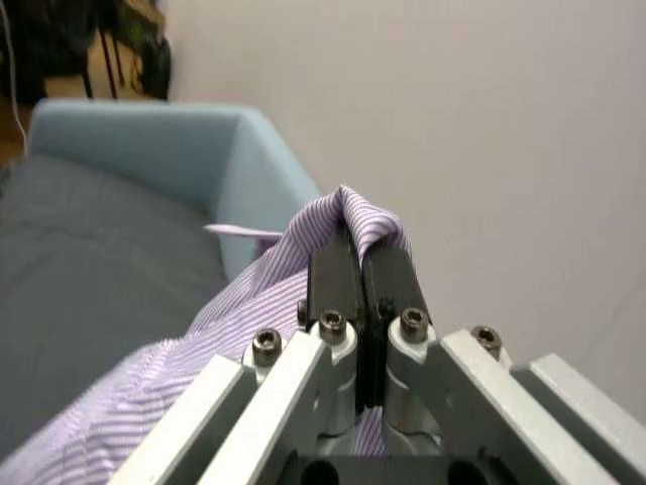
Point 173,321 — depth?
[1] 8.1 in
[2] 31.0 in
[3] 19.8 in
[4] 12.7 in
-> 2
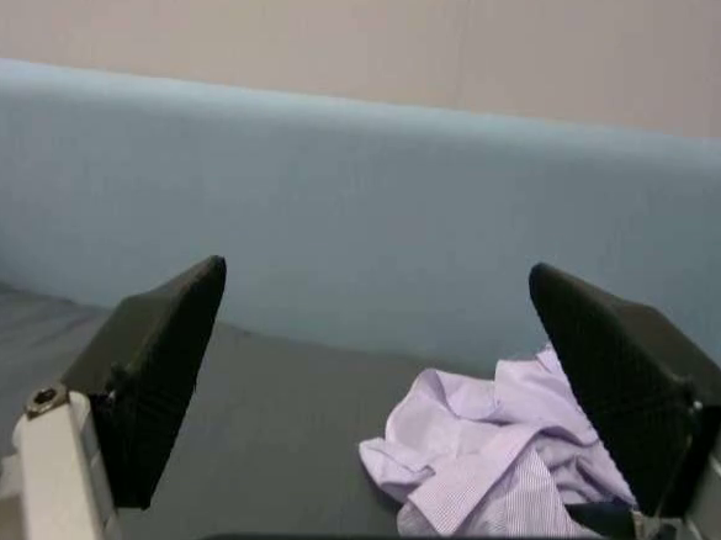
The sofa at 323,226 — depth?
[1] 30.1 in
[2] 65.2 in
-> 1
